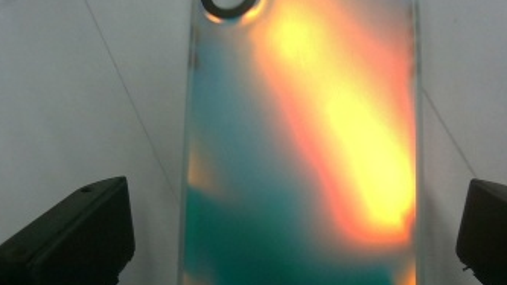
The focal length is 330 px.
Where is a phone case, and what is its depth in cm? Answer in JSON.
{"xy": [300, 279], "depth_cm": 9.1}
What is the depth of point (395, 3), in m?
0.110
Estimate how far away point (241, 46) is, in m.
0.114
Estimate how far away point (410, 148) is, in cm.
10.5
